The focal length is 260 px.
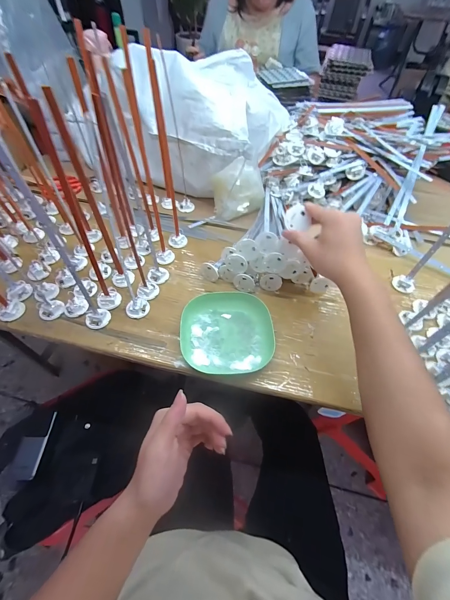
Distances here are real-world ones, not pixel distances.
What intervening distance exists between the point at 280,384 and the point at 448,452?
0.19 m

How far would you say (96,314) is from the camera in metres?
0.43

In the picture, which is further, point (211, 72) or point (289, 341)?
point (211, 72)

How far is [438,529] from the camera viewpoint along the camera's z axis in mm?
219

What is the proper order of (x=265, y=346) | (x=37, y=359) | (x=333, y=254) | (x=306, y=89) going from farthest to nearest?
(x=37, y=359) → (x=306, y=89) → (x=265, y=346) → (x=333, y=254)

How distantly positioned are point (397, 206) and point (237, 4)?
47.32 inches

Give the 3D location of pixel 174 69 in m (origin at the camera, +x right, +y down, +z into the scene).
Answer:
(-0.099, -0.448, 0.514)

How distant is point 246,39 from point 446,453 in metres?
1.52

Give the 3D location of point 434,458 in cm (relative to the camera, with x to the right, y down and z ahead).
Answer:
(18.9, 14.4, 23.9)

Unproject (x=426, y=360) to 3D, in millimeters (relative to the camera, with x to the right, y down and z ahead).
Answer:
(308, 92, 404)

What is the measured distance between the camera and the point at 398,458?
10.22 inches

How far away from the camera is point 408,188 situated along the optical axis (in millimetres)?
547

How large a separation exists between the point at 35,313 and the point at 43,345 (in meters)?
0.83

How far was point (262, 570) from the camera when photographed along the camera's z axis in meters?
0.37

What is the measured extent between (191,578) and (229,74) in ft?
3.27

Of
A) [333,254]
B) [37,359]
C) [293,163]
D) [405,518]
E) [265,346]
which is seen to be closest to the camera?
[405,518]

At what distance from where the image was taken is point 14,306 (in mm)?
445

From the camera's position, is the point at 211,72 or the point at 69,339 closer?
the point at 69,339

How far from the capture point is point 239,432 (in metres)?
1.13

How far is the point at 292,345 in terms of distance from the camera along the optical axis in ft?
1.42

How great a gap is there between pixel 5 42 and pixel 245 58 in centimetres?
56.0

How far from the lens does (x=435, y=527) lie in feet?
0.72

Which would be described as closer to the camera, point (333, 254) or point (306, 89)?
point (333, 254)
